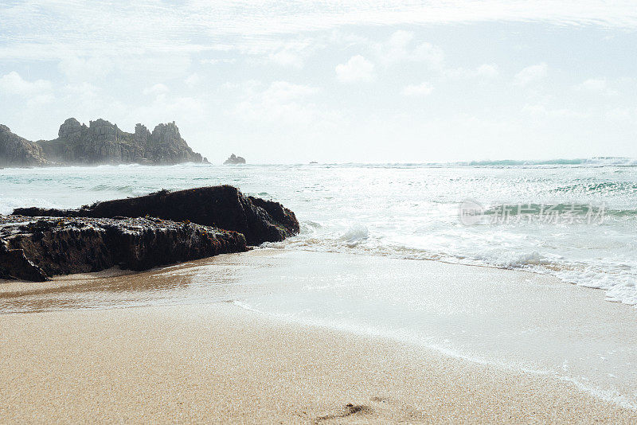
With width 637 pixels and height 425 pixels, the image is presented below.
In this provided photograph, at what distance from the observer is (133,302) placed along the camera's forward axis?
3516 millimetres

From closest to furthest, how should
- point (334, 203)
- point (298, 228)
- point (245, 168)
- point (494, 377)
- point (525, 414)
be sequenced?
point (525, 414), point (494, 377), point (298, 228), point (334, 203), point (245, 168)

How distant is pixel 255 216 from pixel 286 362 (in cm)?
505

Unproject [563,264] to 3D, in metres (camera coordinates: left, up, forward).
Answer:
(-3.07, -0.65, 4.91)

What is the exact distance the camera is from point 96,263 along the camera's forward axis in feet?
15.3

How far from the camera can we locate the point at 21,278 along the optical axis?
408cm

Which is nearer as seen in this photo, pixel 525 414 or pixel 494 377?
pixel 525 414

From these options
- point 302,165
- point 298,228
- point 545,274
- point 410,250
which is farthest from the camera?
point 302,165

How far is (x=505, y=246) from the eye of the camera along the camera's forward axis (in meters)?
6.06

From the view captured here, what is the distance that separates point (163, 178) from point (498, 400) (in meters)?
26.6

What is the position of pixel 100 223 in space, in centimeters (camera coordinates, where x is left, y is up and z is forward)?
(277, -14, 499)

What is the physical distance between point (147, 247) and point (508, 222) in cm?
725

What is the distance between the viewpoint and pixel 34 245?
4285mm

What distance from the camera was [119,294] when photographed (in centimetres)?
379

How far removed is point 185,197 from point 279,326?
15.5ft

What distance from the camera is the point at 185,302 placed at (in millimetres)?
3525

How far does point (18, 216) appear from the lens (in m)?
5.63

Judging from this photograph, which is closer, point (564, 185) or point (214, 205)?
point (214, 205)

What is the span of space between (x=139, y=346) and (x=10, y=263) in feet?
9.03

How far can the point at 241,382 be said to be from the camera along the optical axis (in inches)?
75.2

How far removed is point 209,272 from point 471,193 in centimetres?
1294

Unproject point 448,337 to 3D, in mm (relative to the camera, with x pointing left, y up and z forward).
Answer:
(-880, -848, 2648)
